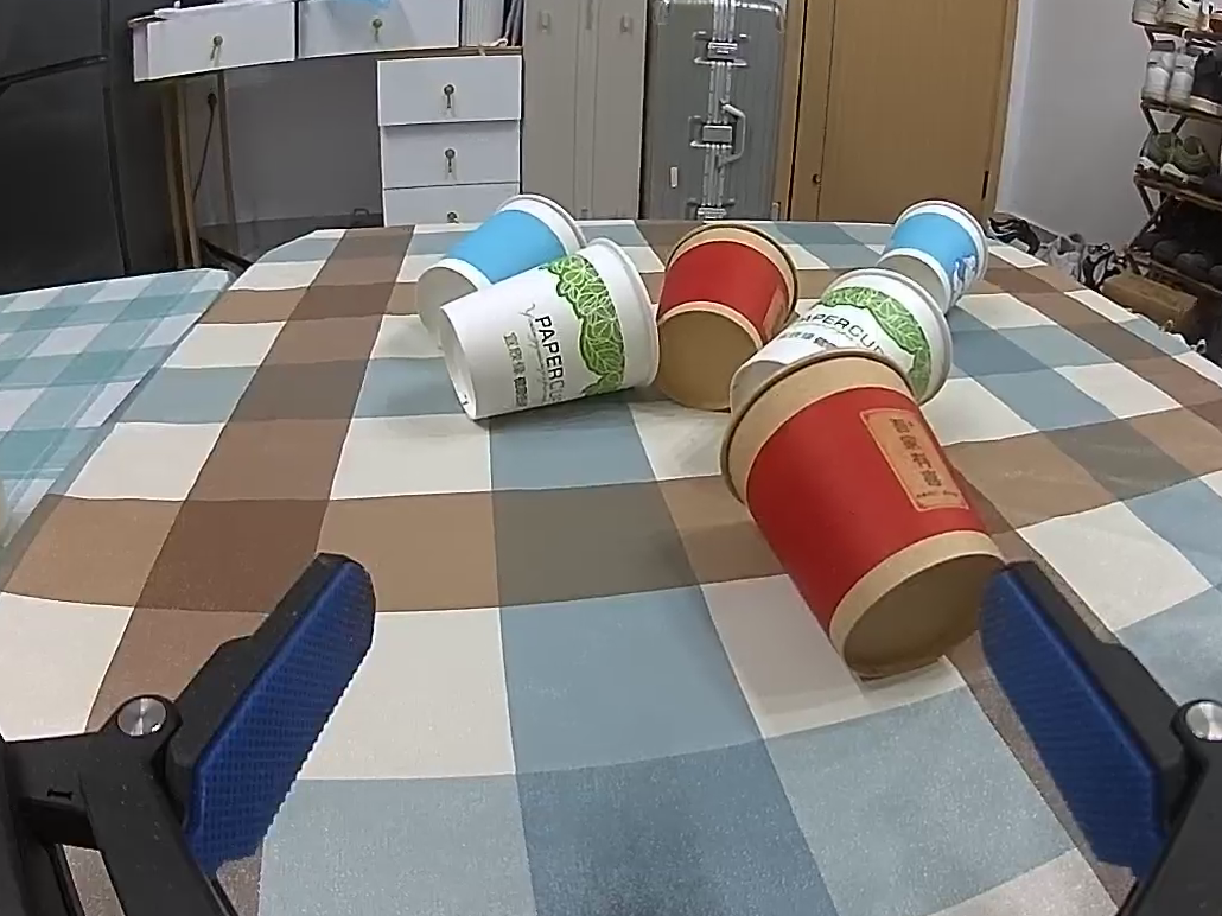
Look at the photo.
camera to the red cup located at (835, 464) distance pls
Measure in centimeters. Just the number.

21

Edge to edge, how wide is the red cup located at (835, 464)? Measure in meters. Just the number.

0.06

